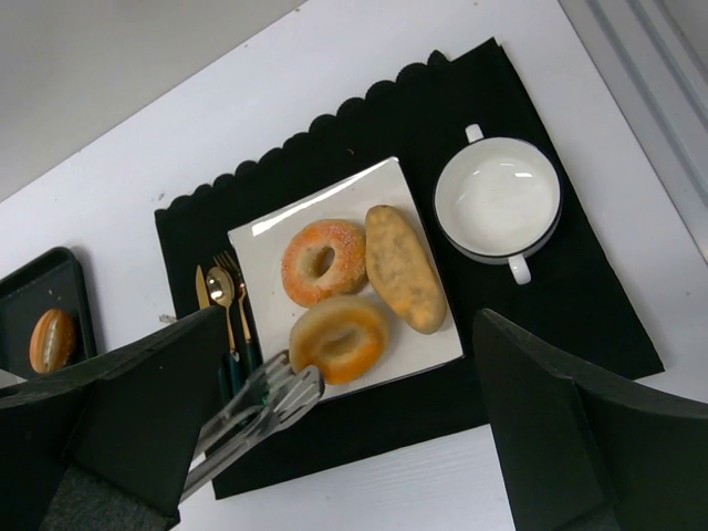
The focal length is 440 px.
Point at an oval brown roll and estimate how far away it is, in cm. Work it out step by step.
Position in the image: (404, 269)
Opposite edges: (371, 208), (429, 333)
Size in the image = √((429 − 371)² + (333 − 208)²) = 138 px
True size ≈ 12.8 cm
Distance = focal length × true size / size in the image = 440 × 12.8 / 138 = 40.8 cm
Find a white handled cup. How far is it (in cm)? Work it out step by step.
Position in the image: (496, 198)
Opposite edges: (470, 256), (527, 142)
Size in the image = √((527 − 470)² + (256 − 142)²) = 127 px
True size ≈ 11.0 cm
Distance = focal length × true size / size in the image = 440 × 11.0 / 127 = 38.1 cm
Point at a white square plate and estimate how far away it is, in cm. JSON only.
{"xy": [263, 237], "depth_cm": 48.8}
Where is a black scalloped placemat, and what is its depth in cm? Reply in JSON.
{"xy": [586, 315], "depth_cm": 37.0}
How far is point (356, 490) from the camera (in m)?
0.43
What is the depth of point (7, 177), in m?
0.67
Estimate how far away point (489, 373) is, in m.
0.13
